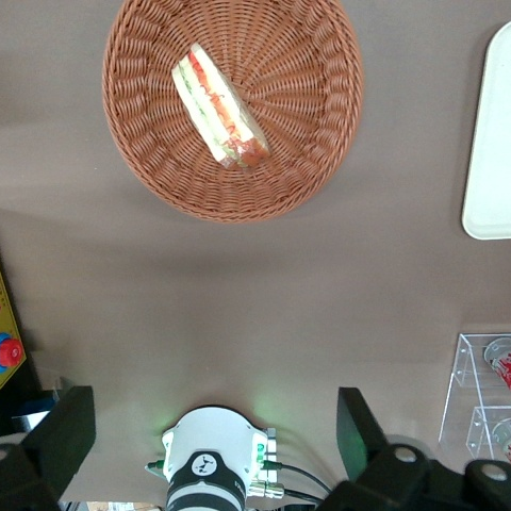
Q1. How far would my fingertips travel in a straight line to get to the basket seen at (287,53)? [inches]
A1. 17.0 inches

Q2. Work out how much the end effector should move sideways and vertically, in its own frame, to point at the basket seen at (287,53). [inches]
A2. right 2.3 inches, then up 9.3 inches

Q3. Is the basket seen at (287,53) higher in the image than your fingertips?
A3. yes

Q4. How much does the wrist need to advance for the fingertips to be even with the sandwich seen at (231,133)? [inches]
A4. 10.9 inches

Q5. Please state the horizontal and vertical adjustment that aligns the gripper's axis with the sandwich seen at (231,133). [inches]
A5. left 0.2 inches, then up 5.4 inches

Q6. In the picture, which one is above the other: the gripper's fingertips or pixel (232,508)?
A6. the gripper's fingertips

